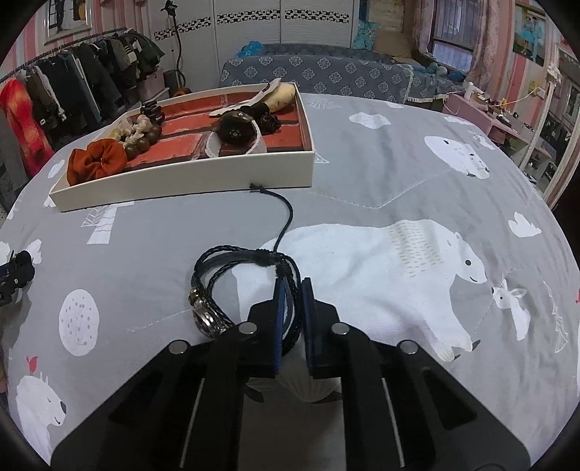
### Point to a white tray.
column 181, row 178

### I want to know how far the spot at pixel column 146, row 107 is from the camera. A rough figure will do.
about 0.26 meters

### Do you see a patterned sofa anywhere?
yes

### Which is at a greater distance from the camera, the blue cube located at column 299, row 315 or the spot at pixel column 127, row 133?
This image doesn't seem to have a blue cube in it.

